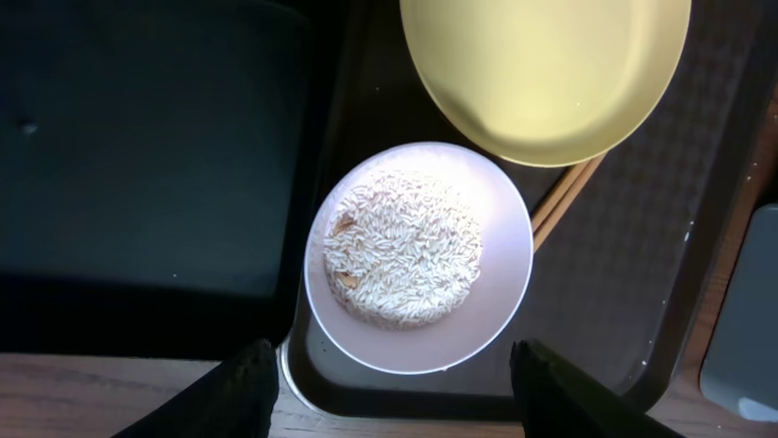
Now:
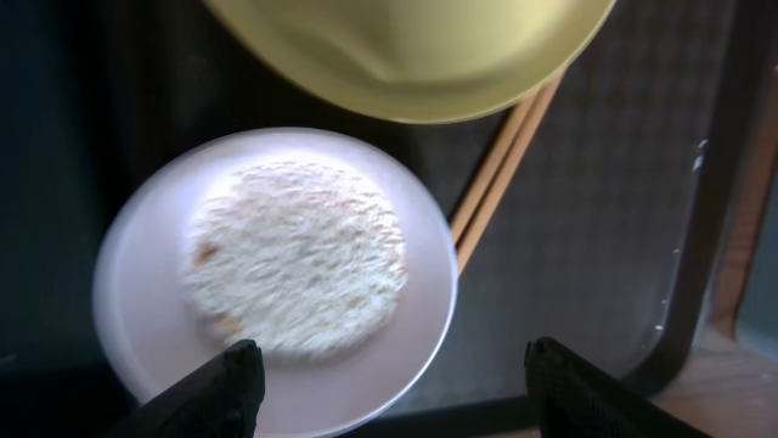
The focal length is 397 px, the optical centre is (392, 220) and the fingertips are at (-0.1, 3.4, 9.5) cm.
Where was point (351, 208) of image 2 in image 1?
[451, 214]
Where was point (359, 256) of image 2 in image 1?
[452, 249]
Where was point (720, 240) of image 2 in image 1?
[697, 299]
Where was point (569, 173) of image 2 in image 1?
[598, 225]
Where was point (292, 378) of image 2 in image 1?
[385, 333]
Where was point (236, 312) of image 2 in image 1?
[356, 273]
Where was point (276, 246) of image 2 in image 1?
[398, 229]
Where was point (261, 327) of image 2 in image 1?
[373, 288]
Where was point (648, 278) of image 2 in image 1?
[641, 319]
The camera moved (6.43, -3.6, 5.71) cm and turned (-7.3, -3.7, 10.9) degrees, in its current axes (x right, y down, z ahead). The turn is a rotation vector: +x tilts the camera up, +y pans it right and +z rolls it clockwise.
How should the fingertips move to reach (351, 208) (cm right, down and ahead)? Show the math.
Same point in image 1: (451, 214)
Lens distortion: small
Corrected for the turn = (451, 214) rotated by (7.3, 3.7, -10.9) degrees = (471, 149)
Shift in x = 471 − 351 = 120 px
Pixels from centre = 471 − 392 = 79 px
Depth = (focal length × move right − pixels from centre × move ahead) ÷ shift = (397 × 6.43 − 79 × 5.71) ÷ 120 = (2552.71 − 451.09) ÷ 120 = 2101.62 ÷ 120 = 17.5 cm
Right of the camera = (x − centre x) × depth ÷ focal length = (351 − 392) × 17.5 ÷ 397 = -1.8 cm
Down from the camera = (y − centre y) × depth ÷ focal length = (208 − 220) × 17.5 ÷ 397 = -0.5 cm
Offset = (right, down, depth) − fingertips = (-1.8, -0.5, 17.5) − (-0.1, 3.4, 9.5) = (-1.7, -3.9, 8.0) cm
Would the fingertips close on that exact spot? no
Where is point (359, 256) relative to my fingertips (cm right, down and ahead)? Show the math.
Same point in image 1: (452, 249)
Lens distortion: small
Corrected for the turn = (452, 249) rotated by (7.3, 3.7, -10.9) degrees = (478, 184)
Shift in x = 478 − 359 = 119 px
Pixels from centre = 478 − 392 = 86 px
Depth = (focal length × move right − pixels from centre × move ahead) ÷ shift = (397 × 6.43 − 86 × 5.71) ÷ 119 = (2552.71 − 491.06) ÷ 119 = 2061.65 ÷ 119 = 17.3 cm
Right of the camera = (x − centre x) × depth ÷ focal length = (359 − 392) × 17.3 ÷ 397 = -1.4 cm
Down from the camera = (y − centre y) × depth ÷ focal length = (256 − 220) × 17.3 ÷ 397 = 1.6 cm
Offset = (right, down, depth) − fingertips = (-1.4, 1.6, 17.3) − (-0.1, 3.4, 9.5) = (-1.3, -1.8, 7.8) cm
Would the fingertips close on that exact spot? no
